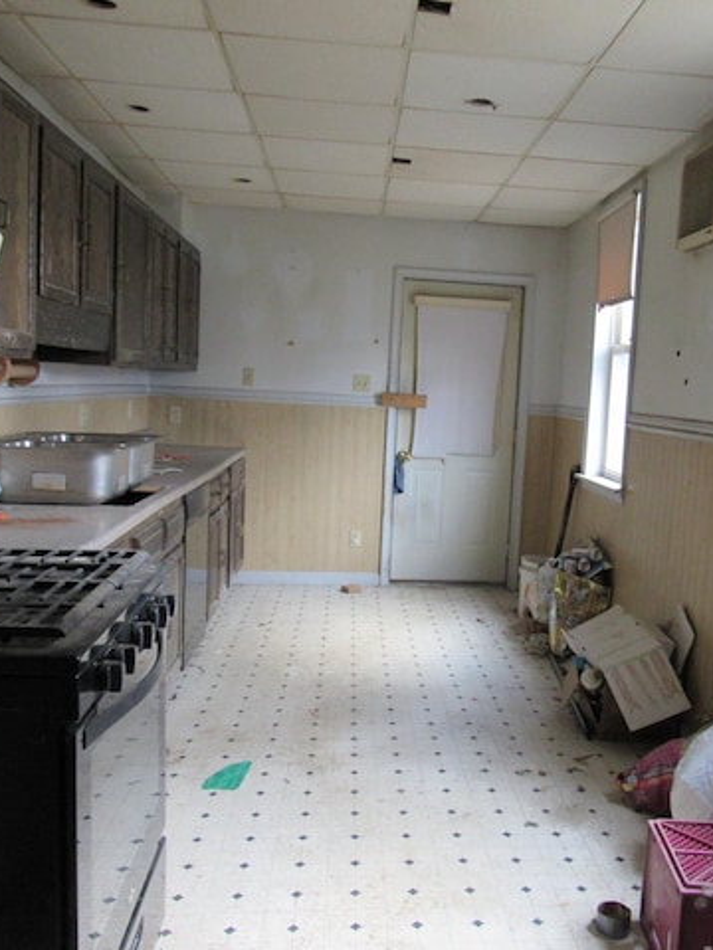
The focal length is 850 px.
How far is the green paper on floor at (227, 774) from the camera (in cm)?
287.7
